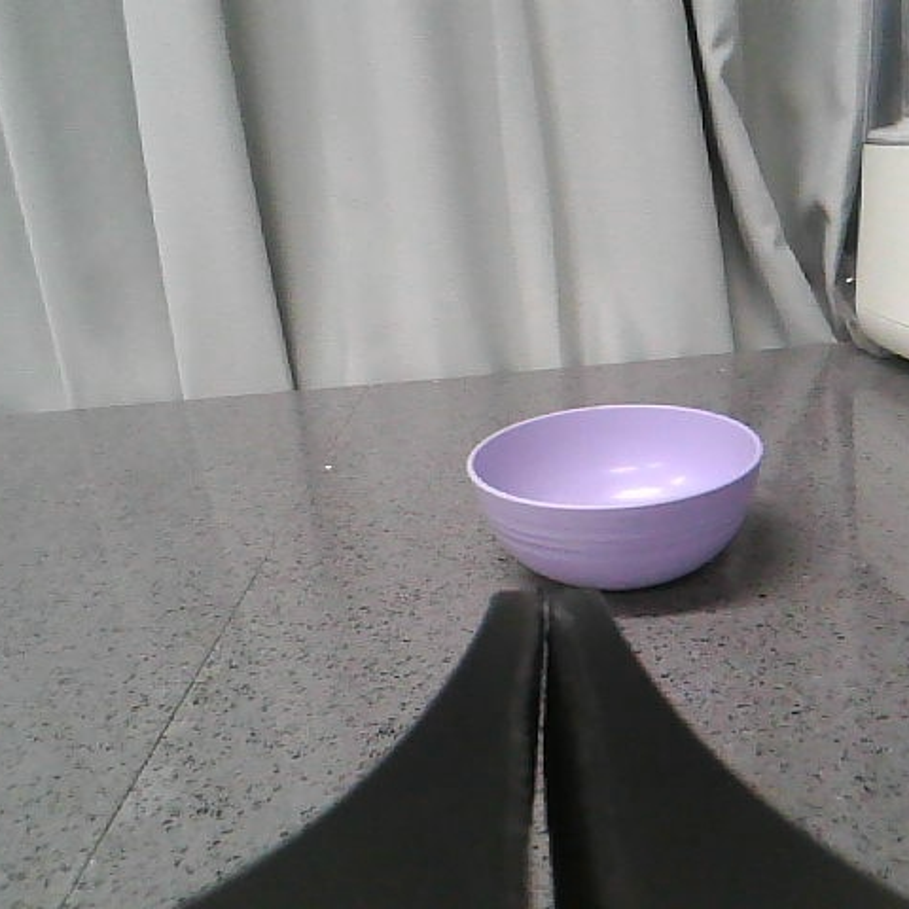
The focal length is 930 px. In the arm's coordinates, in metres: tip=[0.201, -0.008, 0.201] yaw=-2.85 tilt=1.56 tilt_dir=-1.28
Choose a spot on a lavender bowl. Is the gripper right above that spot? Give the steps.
Lavender bowl: pixel (627, 459)
Where the gripper would land: below the picture
Error right in the picture ≈ 0.042 m
Error up in the picture ≈ 0.348 m
Picture right, in the arm's axes = (cos(yaw), sin(yaw)) = (cos(-2.85), sin(-2.85)) = (-0.958, -0.287)
Picture up, in the arm's axes = (-sin(yaw), cos(yaw)) = (0.287, -0.958)
Move = error right × picture right + error up × picture up = 0.042 × (-0.958, -0.287) + 0.348 × (0.287, -0.958) = (0.060, -0.345) m
Target = tip + move = (0.201, -0.008) + (0.060, -0.345) = (0.261, -0.353) m
Distance to move = √(0.060² + (-0.345)²) = 0.350 m
Lined up (within 0.02 m)? 0.350 ≥ 0.02, so no
